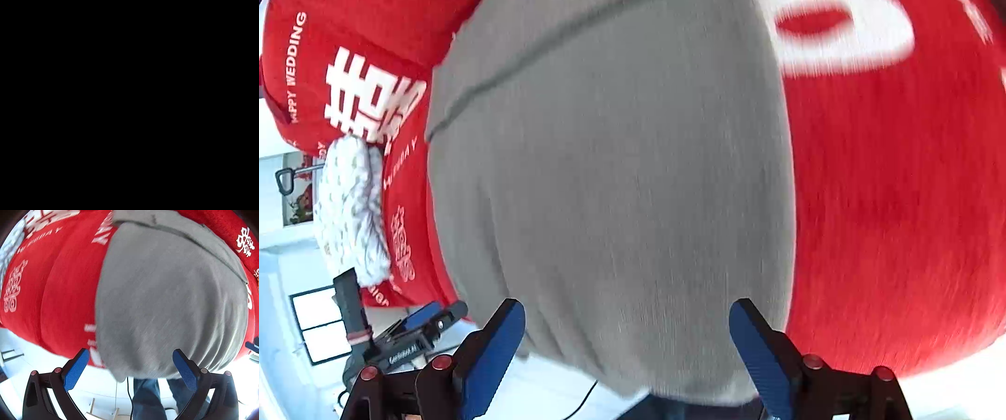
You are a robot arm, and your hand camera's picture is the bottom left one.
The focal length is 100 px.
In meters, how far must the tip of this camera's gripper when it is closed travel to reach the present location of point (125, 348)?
0.028

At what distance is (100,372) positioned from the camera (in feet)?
2.553

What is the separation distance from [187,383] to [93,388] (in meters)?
1.057

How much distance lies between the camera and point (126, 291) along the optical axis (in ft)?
0.473

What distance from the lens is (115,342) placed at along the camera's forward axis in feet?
0.517

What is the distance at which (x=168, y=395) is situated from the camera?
2.724 feet

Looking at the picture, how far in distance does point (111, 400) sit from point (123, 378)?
3.415 ft

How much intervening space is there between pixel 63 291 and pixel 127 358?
0.589 ft

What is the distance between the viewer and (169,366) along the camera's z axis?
0.518ft

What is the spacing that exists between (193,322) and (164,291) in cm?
7.7

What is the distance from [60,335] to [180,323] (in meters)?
0.241

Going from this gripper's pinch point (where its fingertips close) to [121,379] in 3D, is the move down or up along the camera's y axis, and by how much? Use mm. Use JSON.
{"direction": "down", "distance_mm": 85}

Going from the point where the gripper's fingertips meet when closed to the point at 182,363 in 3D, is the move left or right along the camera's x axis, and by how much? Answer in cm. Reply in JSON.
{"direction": "right", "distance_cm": 5.1}

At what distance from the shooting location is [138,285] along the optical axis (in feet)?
0.467

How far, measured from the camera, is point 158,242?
5.46 inches

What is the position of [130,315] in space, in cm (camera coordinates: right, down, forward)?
(0.2, -0.6, 14.8)

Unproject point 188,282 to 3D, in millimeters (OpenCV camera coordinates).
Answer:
(99, -63, 140)

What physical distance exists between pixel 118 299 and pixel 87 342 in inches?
4.16

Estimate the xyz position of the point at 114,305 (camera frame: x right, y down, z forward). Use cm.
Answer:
(-2.3, -2.2, 14.7)

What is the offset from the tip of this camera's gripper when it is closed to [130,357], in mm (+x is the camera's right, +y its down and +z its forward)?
(1, 27, 26)

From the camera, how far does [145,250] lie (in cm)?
14.1

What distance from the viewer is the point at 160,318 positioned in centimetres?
14.7
